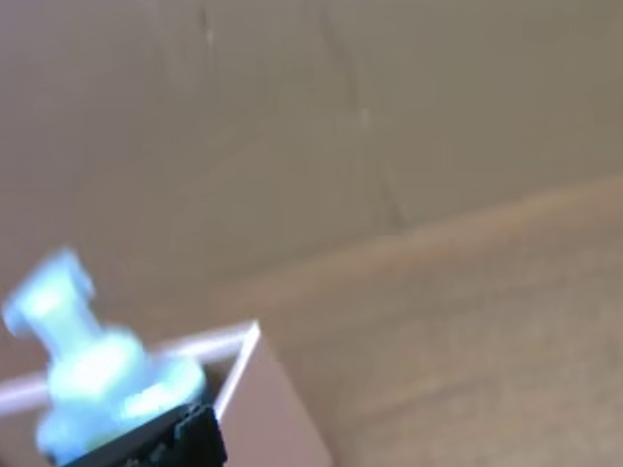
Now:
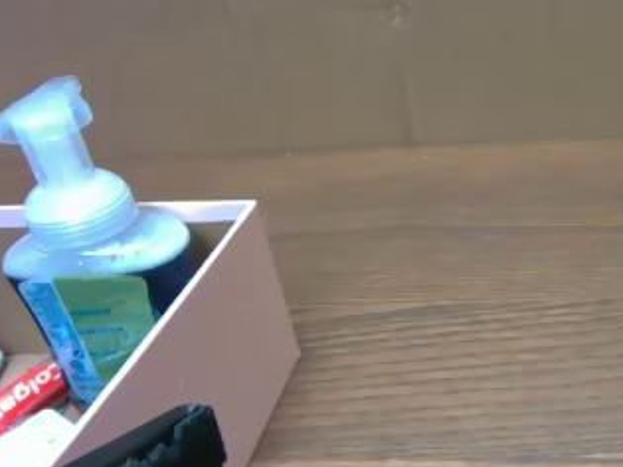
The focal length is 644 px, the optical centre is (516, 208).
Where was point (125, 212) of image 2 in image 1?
[140, 367]
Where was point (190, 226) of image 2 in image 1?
[203, 364]
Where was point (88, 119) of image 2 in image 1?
[90, 292]
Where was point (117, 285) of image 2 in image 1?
hidden
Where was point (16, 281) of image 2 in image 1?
[53, 459]
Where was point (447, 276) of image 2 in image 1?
[459, 351]
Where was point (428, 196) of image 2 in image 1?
[428, 276]
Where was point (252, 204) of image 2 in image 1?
[256, 332]
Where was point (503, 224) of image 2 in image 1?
[503, 288]
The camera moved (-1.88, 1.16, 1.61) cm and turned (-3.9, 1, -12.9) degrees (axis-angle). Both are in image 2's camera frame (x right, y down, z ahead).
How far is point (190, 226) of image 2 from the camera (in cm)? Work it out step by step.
In image 1: (203, 364)
Lens distortion: small
Corrected for the turn = (203, 364) rotated by (3.9, -1, 12.9) degrees = (170, 245)
Disparity in x = 170 − 190 = -20 px
Pixels from centre = 170 − 516 = -346 px
Depth = (focal length × move right − pixels from centre × move ahead) / disparity = (644 × (-1.88) − (-346) × 1.61) / (-20) = (-1210.72 − (-557.06)) / (-20) = -653.66 / (-20) = 32.7 cm
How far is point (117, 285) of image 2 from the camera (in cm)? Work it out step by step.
In image 1: hidden, so can't triangulate
Estimated depth ≈ 29.2 cm
